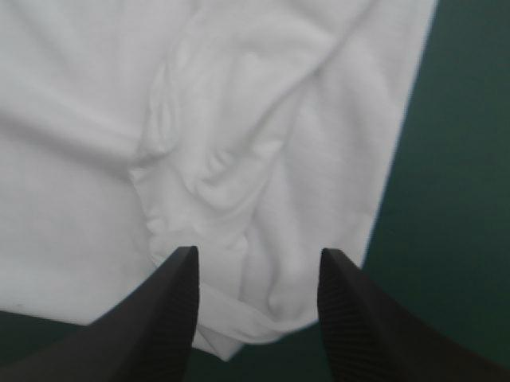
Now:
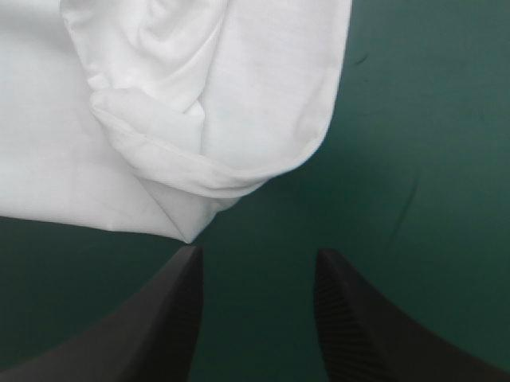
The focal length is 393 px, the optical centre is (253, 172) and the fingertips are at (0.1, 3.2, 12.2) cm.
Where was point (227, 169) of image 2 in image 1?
[267, 320]
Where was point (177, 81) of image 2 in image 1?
[226, 222]
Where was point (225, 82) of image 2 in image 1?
[267, 217]
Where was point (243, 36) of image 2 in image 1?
[287, 179]
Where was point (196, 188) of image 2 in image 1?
[236, 334]
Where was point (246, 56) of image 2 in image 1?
[288, 195]
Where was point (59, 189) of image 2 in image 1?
[109, 299]
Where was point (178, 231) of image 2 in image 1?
[216, 354]
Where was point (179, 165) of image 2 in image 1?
[224, 313]
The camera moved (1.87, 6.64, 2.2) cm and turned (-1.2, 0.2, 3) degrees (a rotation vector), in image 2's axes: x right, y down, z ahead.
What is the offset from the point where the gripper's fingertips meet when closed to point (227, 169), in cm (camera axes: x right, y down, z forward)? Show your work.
Same point in image 1: (267, 320)
Lens distortion: small
With the camera's turn undone = (267, 320) rotated by (1.2, -0.2, -3) degrees = (273, 310)
Shift in y = 310 - 169 = 141 px
Pixels from centre = 310 - 172 = 138 px
Depth = (focal length × move down - pixels from centre × move ahead) / shift = (393 × 6.64 - 138 × 2.2) / 141 = (2609.52 - 303.6) / 141 = 2305.92 / 141 = 16.4 cm
Right of the camera = (x - centre x) × depth / focal length = (227 - 253) × 16.4 / 393 = -1.1 cm
Down from the camera = (y - centre y) × depth / focal length = (169 - 172) × 16.4 / 393 = -0.1 cm
Offset = (right, down, depth) - fingertips = (-1.1, -0.1, 16.4) - (0.1, 3.2, 12.2) = (-1.2, -3.3, 4.2) cm
Would the fingertips close on that exact spot? no
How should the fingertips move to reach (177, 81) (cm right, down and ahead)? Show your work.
Same point in image 1: (226, 222)
Lens distortion: small
With the camera's turn undone = (226, 222) rotated by (1.2, -0.2, -3) degrees = (227, 215)
Shift in y = 215 - 81 = 134 px
Pixels from centre = 215 - 172 = 43 px
Depth = (focal length × move down - pixels from centre × move ahead) / shift = (393 × 6.64 - 43 × 2.2) / 134 = (2609.52 - 94.6) / 134 = 2514.92 / 134 = 18.8 cm
Right of the camera = (x - centre x) × depth / focal length = (177 - 253) × 18.8 / 393 = -3.6 cm
Down from the camera = (y - centre y) × depth / focal length = (81 - 172) × 18.8 / 393 = -4.4 cm
Offset = (right, down, depth) - fingertips = (-3.6, -4.4, 18.8) - (0.1, 3.2, 12.2) = (-3.7, -7.6, 6.6) cm
Would the fingertips close on that exact spot? no
